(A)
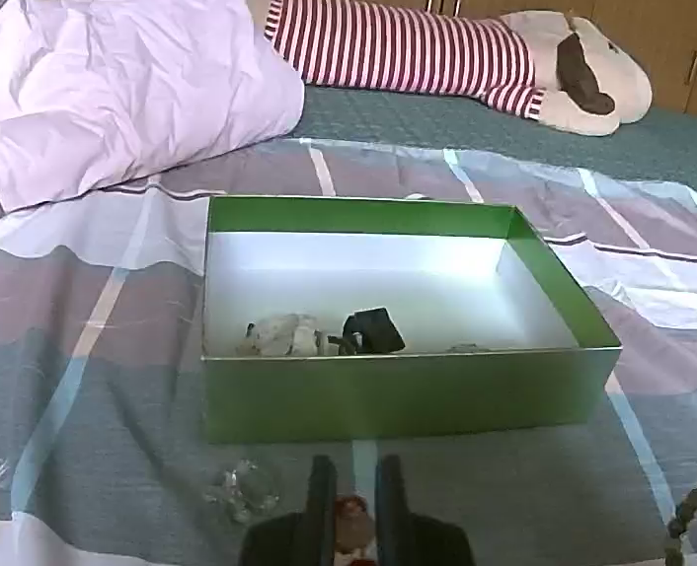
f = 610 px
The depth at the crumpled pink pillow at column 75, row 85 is 59 cm.
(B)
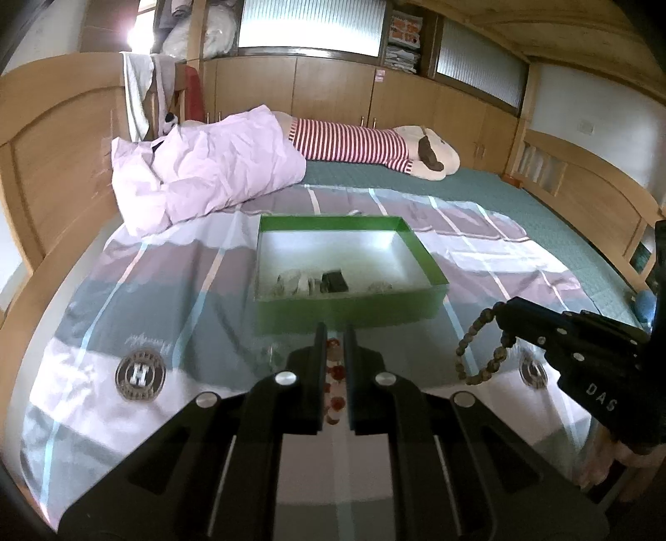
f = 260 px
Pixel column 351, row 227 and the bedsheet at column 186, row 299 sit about 32 cm from each other.
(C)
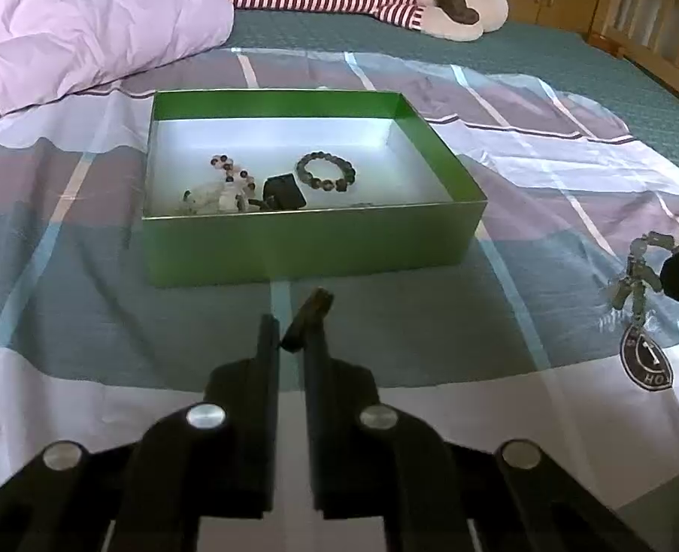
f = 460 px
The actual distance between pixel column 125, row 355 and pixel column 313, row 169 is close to 28 cm.
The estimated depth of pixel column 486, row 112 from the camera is 68 cm.
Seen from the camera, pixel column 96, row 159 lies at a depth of 43 cm.
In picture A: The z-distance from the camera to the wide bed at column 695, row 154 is 109 cm.
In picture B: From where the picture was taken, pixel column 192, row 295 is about 36 cm away.
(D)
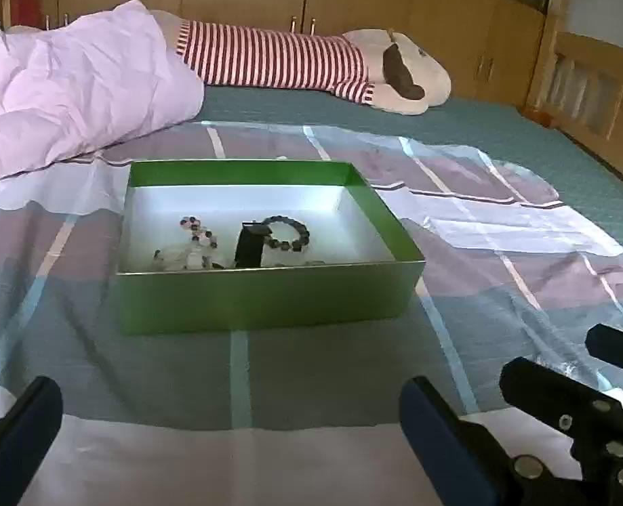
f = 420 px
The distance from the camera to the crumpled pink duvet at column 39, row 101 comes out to 50 cm.
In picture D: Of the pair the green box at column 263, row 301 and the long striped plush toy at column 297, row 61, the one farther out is the long striped plush toy.
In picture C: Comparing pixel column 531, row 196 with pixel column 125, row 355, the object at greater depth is pixel column 531, row 196.
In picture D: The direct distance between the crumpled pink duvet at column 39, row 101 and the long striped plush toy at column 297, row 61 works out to 69 cm.
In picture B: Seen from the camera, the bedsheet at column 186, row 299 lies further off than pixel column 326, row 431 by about 11 cm.
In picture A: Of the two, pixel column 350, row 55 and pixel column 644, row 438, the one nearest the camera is pixel column 644, row 438.
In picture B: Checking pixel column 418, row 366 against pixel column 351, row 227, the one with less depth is pixel column 418, row 366.
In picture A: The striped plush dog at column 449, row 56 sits 106 cm from the camera.
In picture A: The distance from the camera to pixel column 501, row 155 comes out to 81 cm.
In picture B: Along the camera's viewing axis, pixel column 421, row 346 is 34 cm out.
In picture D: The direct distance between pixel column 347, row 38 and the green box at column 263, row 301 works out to 103 cm.
